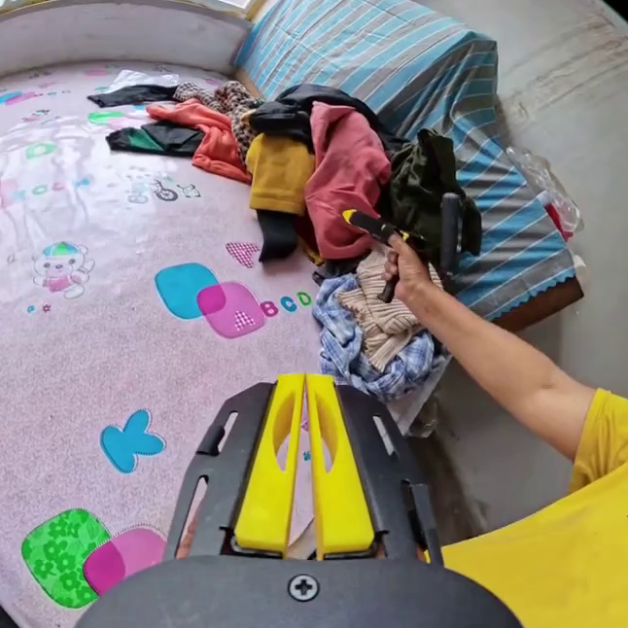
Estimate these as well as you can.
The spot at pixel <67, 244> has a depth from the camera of 42.0 cm.
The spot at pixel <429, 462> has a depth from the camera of 193.8 cm.
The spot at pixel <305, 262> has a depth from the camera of 81.6 cm.
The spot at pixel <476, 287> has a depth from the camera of 109.4 cm.
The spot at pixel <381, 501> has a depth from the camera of 6.2 cm.
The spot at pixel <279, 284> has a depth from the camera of 70.0 cm.
